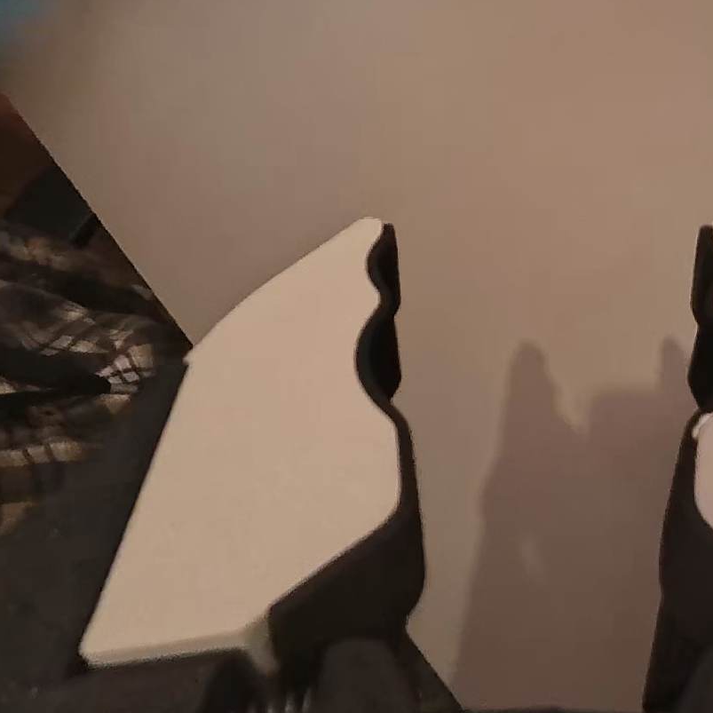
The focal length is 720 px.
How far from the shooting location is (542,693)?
330 millimetres

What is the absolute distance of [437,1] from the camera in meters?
0.420

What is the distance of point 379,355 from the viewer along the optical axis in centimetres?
9.9

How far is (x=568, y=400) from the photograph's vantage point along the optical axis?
34.1cm

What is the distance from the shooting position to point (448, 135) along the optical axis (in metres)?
0.402

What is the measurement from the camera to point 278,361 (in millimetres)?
98

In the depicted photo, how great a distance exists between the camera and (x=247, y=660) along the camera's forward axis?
2.70 inches

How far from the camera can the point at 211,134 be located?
500mm
